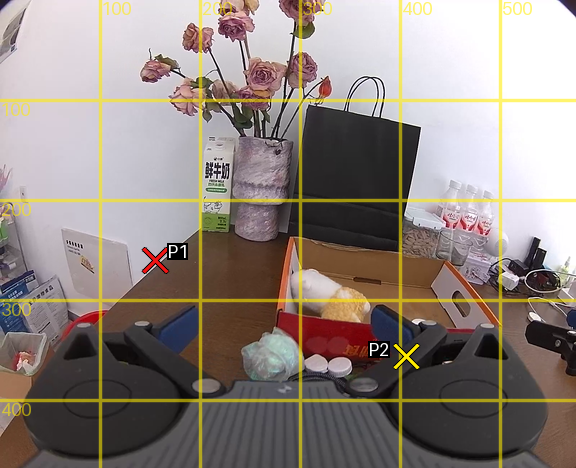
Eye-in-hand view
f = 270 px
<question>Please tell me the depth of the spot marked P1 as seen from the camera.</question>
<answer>Its depth is about 85.3 cm.</answer>
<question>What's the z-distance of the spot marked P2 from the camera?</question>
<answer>It's roughly 7.1 cm from the lens.</answer>
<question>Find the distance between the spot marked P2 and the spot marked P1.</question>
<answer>Somewhere around 92.2 cm.</answer>
